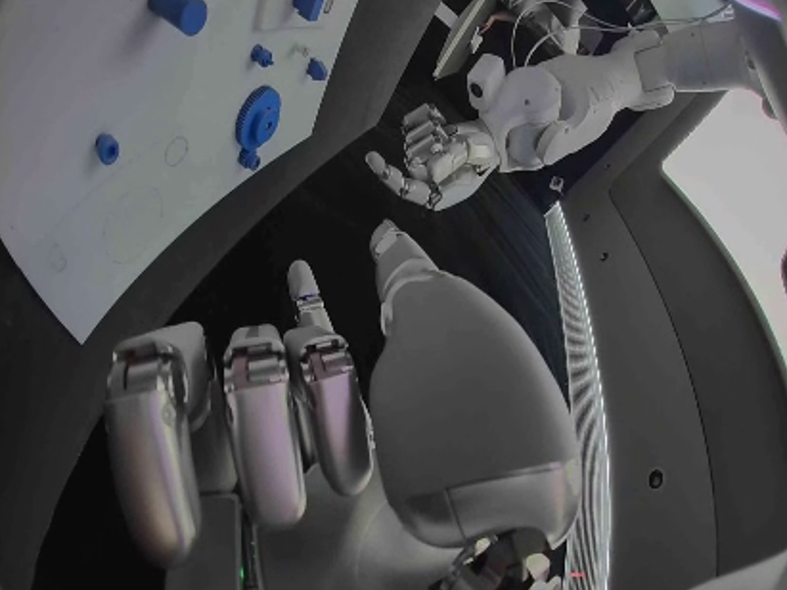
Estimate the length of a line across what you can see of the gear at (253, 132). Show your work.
Physical size ≈ 7.6 cm
Endpoints: (243, 165), (269, 87)
Size in pixels = √((269 − 243)² + (165 − 87)²) = 82 px
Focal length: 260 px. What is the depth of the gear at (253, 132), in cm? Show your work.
Distance from the camera = focal length × physical size / size in pixels = 260 × 7.6 / 82 = 24.1 cm
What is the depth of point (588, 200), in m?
2.231
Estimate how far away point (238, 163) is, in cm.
25.8
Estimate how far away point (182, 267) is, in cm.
26.5
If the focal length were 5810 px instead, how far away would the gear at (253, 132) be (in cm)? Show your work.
Distance from the camera = focal length × physical size / size in pixels = 5810 × 7.6 / 82 = 538.5 cm
